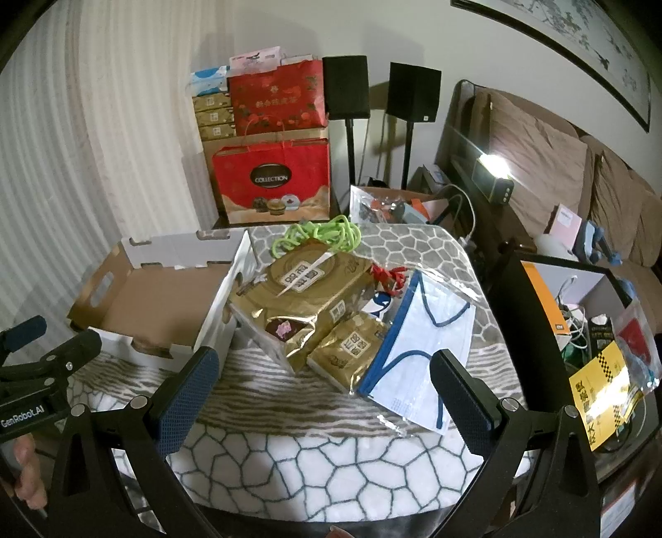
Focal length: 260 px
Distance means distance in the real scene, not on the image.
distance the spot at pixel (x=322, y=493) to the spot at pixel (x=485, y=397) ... 0.168 m.
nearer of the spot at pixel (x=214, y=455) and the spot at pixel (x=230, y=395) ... The spot at pixel (x=214, y=455).
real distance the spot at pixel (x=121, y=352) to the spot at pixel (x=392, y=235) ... 0.419 m.
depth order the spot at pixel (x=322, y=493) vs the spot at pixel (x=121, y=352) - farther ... The spot at pixel (x=121, y=352).
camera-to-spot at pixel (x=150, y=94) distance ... 0.363 m.
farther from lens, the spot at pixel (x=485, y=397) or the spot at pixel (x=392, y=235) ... The spot at pixel (x=392, y=235).
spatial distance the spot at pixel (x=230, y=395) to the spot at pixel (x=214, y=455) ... 0.065 m.
